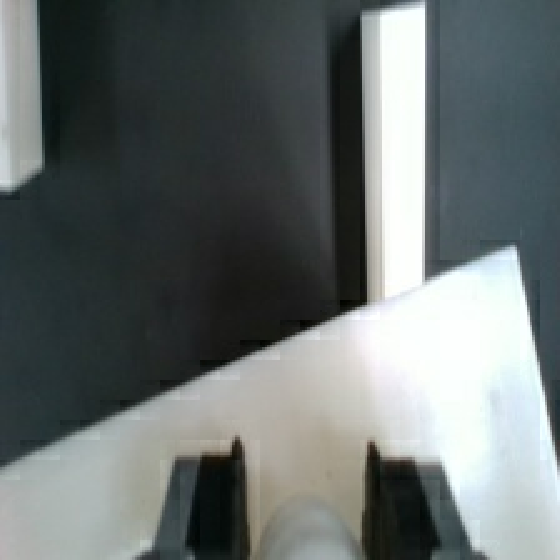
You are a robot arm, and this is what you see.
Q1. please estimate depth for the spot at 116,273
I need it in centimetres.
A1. ~21.3 centimetres

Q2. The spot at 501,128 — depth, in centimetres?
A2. ~21.8 centimetres

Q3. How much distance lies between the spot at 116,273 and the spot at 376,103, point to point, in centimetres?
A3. ~14.4 centimetres

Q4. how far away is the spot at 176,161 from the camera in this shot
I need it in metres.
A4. ~0.205 metres

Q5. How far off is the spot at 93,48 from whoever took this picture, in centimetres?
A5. ~19.2 centimetres

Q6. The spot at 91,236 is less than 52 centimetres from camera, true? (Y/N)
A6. Y

